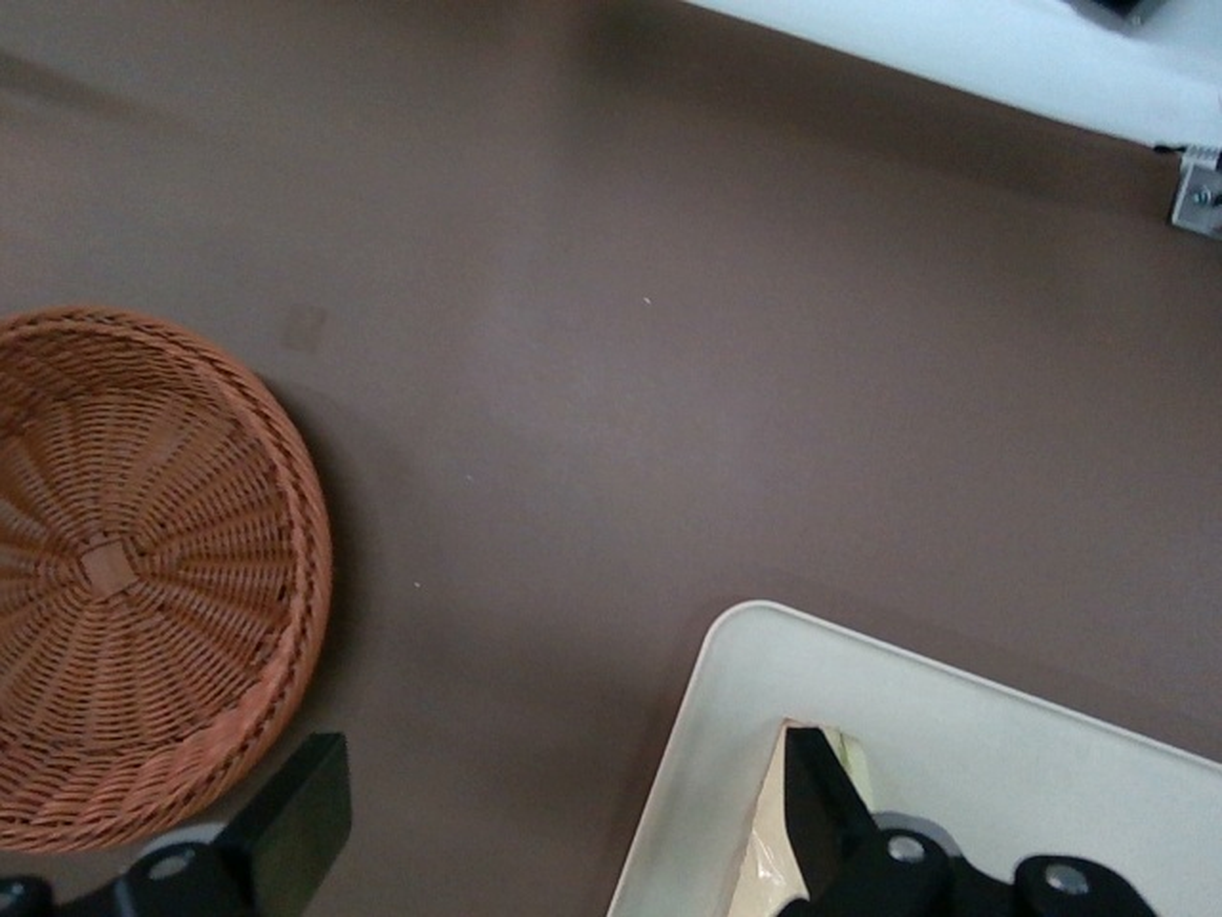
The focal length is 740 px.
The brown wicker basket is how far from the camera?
The estimated depth of the brown wicker basket from the camera is 442 millimeters.

